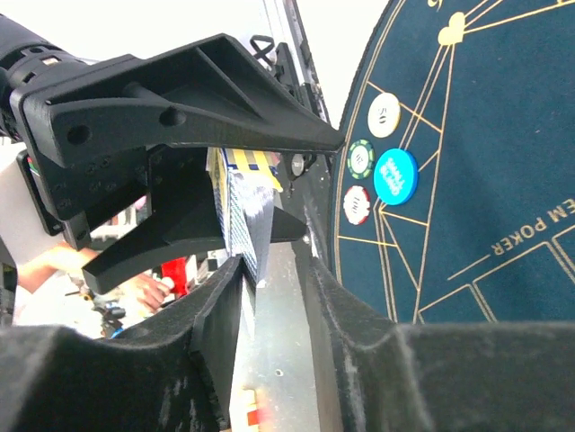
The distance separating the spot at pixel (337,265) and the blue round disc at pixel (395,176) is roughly 13.9 cm.
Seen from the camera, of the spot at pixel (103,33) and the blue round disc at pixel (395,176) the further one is the spot at pixel (103,33).
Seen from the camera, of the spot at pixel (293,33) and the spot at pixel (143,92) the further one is the spot at pixel (293,33).
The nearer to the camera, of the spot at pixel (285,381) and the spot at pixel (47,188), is the spot at pixel (47,188).
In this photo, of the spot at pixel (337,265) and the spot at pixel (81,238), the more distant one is the spot at pixel (337,265).
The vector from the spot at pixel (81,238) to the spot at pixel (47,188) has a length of 4.6 cm.
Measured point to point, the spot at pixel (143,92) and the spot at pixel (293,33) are 42.6 cm apart.
